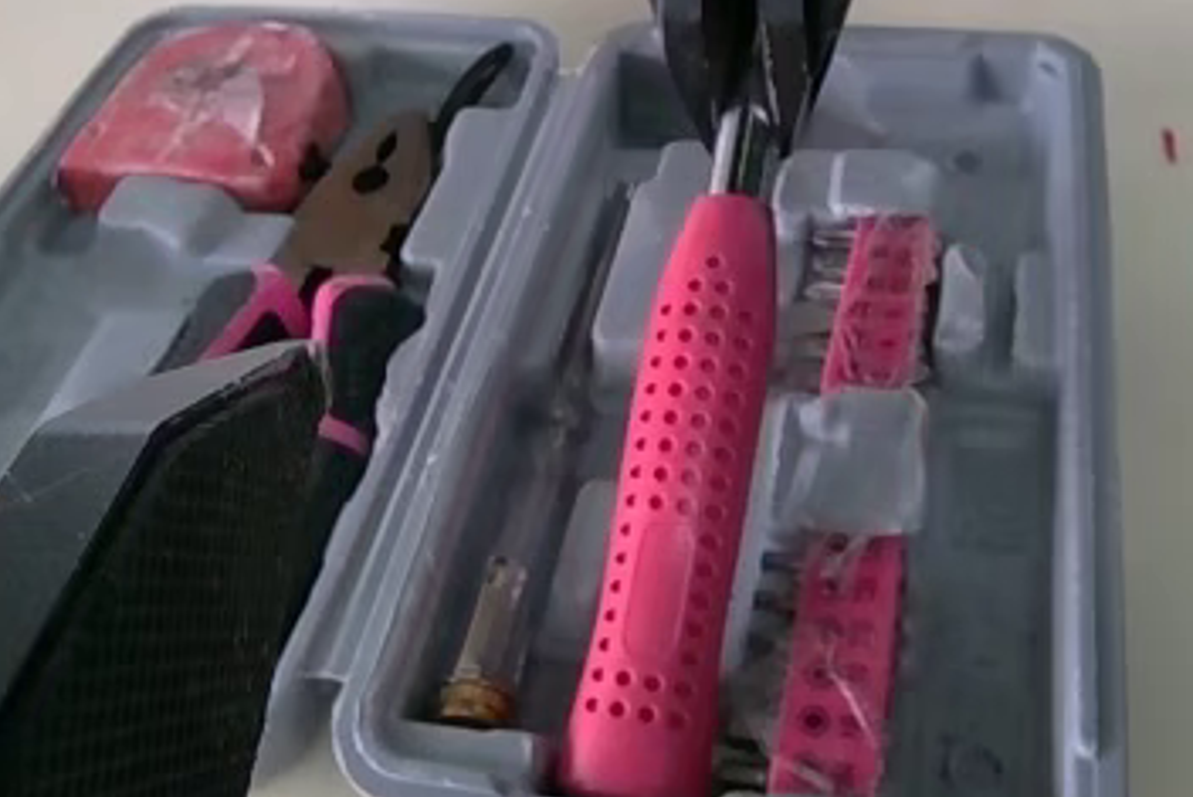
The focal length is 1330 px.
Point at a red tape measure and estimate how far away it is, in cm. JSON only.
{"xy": [215, 100], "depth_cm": 31.6}
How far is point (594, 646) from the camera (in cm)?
20.8
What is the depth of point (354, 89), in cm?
33.5
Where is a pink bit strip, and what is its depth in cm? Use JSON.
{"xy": [842, 656], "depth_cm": 20.9}
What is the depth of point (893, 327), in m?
0.254
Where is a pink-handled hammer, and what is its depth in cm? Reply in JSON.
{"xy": [676, 456], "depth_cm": 21.8}
